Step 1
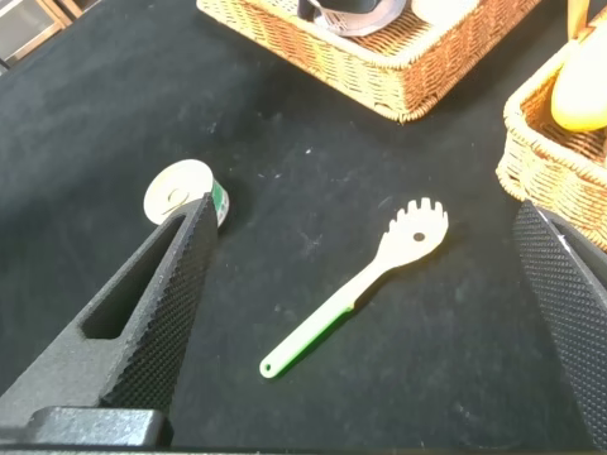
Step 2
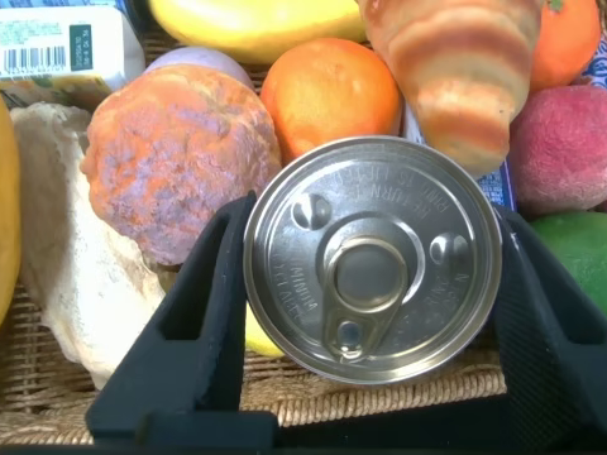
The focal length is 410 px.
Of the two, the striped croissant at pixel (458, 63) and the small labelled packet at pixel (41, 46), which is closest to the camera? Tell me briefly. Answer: The striped croissant is closer to the camera.
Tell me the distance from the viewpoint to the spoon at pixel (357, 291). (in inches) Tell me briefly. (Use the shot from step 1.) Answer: 11.6 inches from the camera.
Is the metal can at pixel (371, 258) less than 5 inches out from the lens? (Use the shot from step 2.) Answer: Yep.
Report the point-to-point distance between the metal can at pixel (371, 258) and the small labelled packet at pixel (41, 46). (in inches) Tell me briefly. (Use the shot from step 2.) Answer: Best guess: 8.0 inches.
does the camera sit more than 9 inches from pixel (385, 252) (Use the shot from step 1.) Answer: Yep.
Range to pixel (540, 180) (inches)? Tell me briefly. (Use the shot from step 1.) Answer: 10.4 inches, roughly.
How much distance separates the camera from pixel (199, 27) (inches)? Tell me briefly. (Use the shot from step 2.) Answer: Close to 9.0 inches.
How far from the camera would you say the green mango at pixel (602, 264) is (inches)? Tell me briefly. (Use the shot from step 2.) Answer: 6.8 inches, roughly.
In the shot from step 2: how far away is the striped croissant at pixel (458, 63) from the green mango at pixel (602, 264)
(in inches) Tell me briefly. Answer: Close to 4.4 inches.
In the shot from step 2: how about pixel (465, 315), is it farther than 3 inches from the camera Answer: Yep.
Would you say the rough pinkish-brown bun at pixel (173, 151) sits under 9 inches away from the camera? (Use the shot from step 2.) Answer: Yep.
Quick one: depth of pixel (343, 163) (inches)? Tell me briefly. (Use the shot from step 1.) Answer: Maybe 14.3 inches.
